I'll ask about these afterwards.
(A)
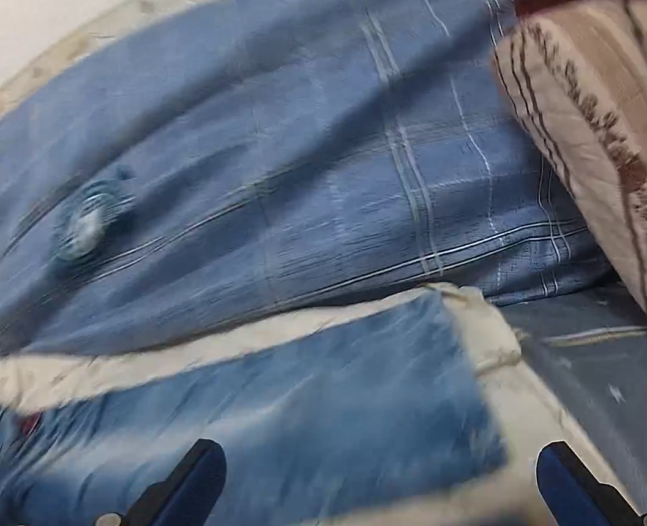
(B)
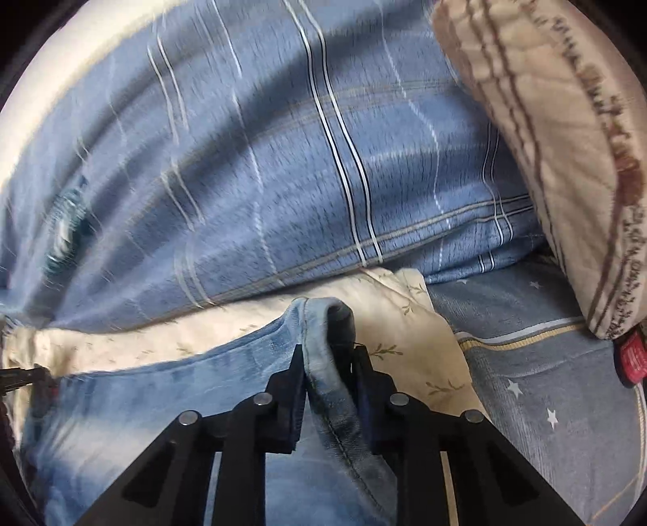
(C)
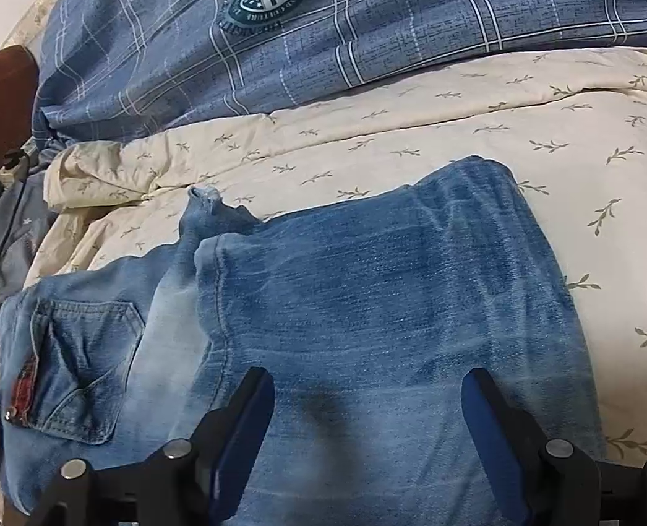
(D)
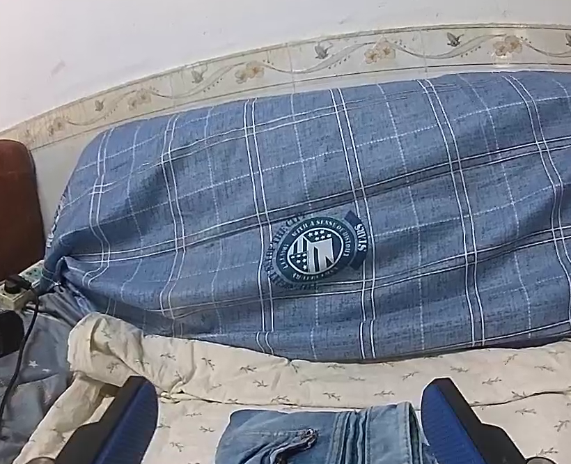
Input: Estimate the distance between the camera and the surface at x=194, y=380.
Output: 0.637 metres.
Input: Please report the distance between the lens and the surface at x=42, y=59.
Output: 1.091 metres.
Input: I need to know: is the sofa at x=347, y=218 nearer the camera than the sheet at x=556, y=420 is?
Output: No.
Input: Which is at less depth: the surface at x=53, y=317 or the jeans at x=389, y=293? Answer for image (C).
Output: The jeans at x=389, y=293.
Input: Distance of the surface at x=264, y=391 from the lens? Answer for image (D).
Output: 0.588 metres.
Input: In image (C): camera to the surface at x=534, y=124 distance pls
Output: 0.245 metres.
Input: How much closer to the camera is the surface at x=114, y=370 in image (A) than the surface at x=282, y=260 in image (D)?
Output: 0.267 metres.
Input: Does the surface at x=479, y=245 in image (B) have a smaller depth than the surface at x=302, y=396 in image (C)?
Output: No.
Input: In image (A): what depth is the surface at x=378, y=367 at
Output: 0.275 metres.
